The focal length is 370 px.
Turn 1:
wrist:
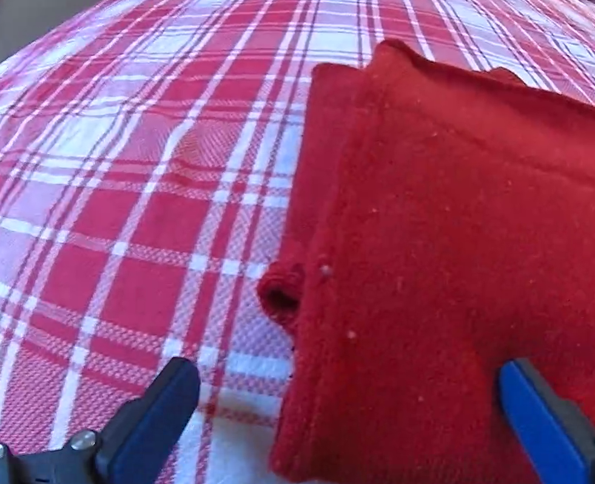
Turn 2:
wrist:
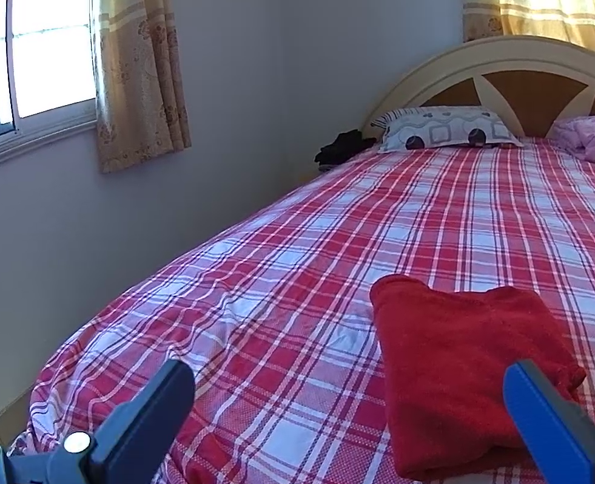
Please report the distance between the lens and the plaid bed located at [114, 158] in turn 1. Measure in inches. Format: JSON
{"result_in": 7.5}

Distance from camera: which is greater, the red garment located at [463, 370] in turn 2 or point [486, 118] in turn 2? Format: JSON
{"result": "point [486, 118] in turn 2"}

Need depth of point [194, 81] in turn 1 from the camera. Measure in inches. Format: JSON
{"result_in": 9.6}

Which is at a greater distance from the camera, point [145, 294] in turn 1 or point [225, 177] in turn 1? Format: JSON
{"result": "point [225, 177] in turn 1"}

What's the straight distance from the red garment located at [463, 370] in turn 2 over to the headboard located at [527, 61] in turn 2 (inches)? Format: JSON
{"result_in": 72.0}

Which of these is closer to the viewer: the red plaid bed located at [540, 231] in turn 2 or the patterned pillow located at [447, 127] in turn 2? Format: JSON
{"result": "red plaid bed"}

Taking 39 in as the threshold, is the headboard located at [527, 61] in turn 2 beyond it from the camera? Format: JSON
{"result": true}

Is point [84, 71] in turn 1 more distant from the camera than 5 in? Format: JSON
{"result": true}

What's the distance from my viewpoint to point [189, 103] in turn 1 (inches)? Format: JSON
{"result_in": 8.8}

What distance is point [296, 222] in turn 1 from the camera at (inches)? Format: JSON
{"result_in": 5.6}

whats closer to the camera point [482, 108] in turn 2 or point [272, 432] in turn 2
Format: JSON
{"result": "point [272, 432] in turn 2"}

